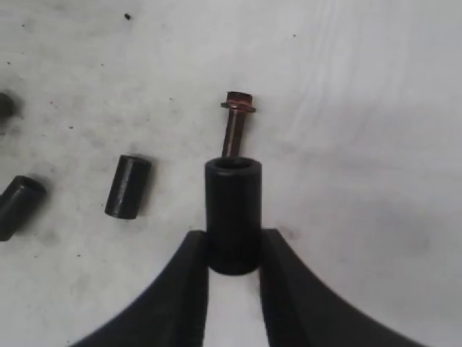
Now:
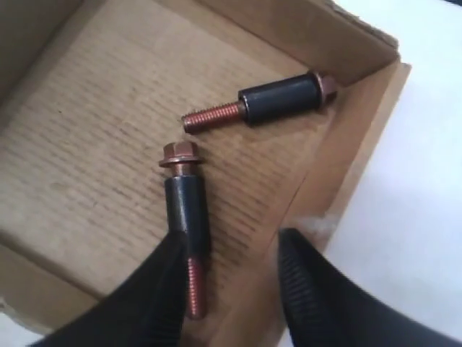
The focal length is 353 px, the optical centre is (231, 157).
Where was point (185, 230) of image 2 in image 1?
on the gripper
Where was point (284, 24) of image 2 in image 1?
out of view
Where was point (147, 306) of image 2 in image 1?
on the gripper
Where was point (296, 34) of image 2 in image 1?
out of view
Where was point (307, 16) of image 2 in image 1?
out of view
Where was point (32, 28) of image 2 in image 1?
out of view
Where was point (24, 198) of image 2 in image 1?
out of view
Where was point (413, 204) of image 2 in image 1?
out of view
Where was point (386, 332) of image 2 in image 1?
on the gripper
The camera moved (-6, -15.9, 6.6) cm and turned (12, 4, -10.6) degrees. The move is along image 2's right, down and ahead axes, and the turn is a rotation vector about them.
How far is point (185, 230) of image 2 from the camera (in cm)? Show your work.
Match in image 1: it moves with the camera, so can't triangulate
Depth by eye ~ 14.8 cm
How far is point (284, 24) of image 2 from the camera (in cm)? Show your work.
Match in image 1: out of view, so can't triangulate
Depth by eye ~ 16.5 cm
